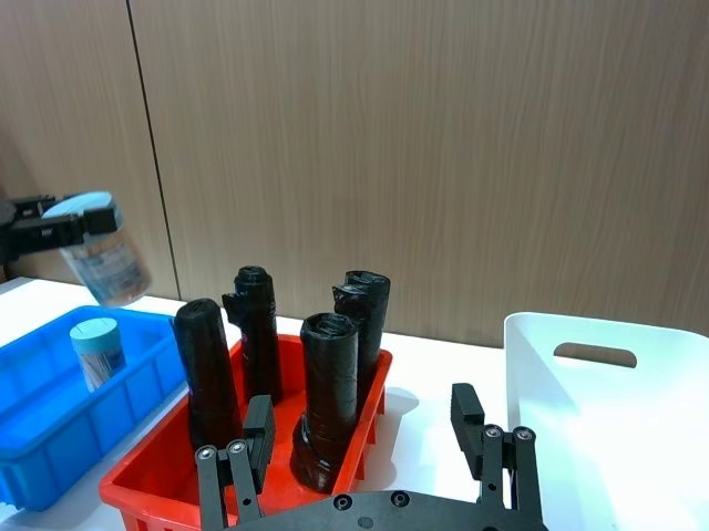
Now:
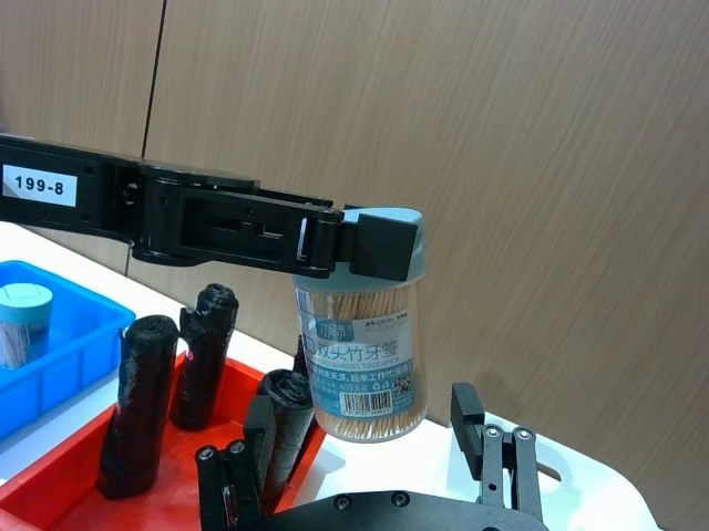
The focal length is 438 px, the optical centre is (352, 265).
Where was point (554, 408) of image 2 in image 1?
[615, 297]
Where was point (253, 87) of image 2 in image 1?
[232, 87]
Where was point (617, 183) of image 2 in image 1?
[604, 46]
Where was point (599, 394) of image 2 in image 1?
[657, 267]
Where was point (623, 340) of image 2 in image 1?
[663, 204]
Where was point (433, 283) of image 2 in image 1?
[454, 211]
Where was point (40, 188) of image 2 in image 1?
moved
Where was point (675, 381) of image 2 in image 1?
out of view
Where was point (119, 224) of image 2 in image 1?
moved
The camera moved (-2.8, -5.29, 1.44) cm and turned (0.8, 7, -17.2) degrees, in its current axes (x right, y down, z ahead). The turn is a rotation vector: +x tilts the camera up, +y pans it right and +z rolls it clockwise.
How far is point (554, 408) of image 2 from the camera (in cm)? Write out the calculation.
Match in image 1: (615, 297)
Lens distortion: small
With the camera's turn undone = (615, 297) rotated by (-0.8, -7, 17.2) degrees = (528, 365)
Shift in y = 365 - 408 = -43 px
Pixels from centre = 365 - 265 = 100 px
Depth = (focal length * move down - pixels from centre * move ahead) / shift = (438 * (-5.29) - 100 * 1.44) / (-43) = (-2317.02 - 144) / (-43) = -2461.02 / (-43) = 57.2 cm
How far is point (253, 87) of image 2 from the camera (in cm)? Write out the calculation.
Match in image 1: (232, 87)
Lens distortion: small
With the camera's turn undone = (232, 87) rotated by (-0.8, -7, 17.2) degrees = (234, 52)
Shift in y = 52 - 87 = -35 px
Pixels from centre = 52 - 265 = -213 px
Depth = (focal length * move down - pixels from centre * move ahead) / shift = (438 * (-5.29) - (-213) * 1.44) / (-35) = (-2317.02 - (-306.72)) / (-35) = -2010.3 / (-35) = 57.4 cm
